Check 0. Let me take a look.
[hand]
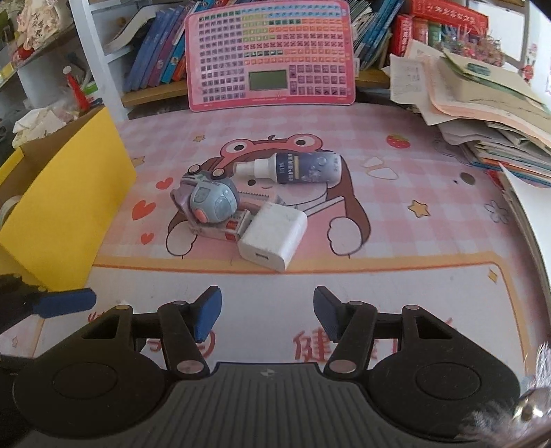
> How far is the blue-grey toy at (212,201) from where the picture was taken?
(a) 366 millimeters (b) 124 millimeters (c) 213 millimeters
(c)
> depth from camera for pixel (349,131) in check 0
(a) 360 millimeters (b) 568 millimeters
(a)
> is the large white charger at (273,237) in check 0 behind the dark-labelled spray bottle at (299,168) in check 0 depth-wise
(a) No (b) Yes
(a)
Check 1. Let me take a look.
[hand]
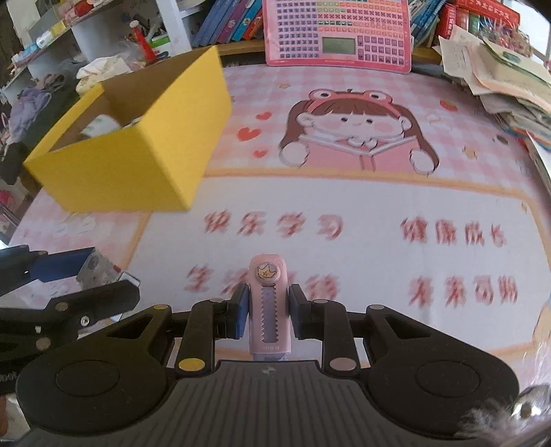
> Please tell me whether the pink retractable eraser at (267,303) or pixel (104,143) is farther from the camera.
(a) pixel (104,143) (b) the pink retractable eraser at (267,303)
(a)
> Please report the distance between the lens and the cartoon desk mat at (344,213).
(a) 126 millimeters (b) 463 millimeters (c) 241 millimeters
(c)
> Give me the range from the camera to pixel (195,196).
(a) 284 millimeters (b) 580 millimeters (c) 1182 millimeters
(a)
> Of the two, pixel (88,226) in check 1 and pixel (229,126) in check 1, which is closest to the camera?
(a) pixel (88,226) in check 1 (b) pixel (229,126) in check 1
(a)
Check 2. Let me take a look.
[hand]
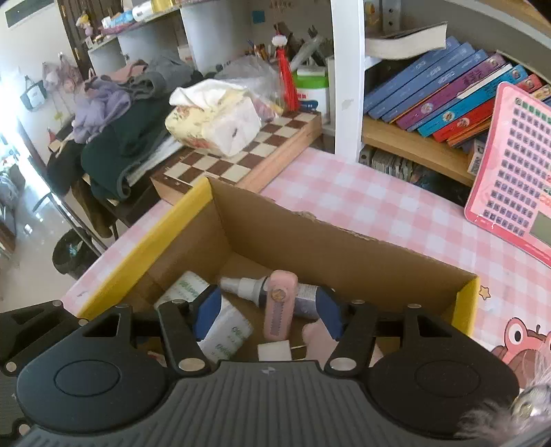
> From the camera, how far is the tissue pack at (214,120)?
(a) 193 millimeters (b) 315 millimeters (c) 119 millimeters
(b)
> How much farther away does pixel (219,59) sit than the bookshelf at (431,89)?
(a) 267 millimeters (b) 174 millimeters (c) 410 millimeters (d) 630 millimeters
(a)
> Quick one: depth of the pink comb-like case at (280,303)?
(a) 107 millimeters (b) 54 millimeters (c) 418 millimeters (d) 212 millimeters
(d)
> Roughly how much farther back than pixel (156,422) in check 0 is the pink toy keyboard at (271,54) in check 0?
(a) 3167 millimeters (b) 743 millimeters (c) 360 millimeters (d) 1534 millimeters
(c)
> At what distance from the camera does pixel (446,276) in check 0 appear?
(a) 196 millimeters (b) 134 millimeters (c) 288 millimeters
(a)
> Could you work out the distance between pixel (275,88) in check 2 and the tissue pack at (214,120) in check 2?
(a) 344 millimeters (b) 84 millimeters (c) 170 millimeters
(c)
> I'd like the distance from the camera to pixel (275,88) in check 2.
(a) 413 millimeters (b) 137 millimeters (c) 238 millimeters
(a)
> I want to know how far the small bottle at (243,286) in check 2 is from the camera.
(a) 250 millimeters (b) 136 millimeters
(a)
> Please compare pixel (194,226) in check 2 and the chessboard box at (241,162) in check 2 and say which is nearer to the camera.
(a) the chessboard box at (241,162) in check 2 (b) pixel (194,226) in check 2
(b)
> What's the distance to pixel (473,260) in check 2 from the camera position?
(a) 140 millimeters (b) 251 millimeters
(b)
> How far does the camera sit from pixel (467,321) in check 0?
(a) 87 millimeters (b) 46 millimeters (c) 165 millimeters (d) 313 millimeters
(c)
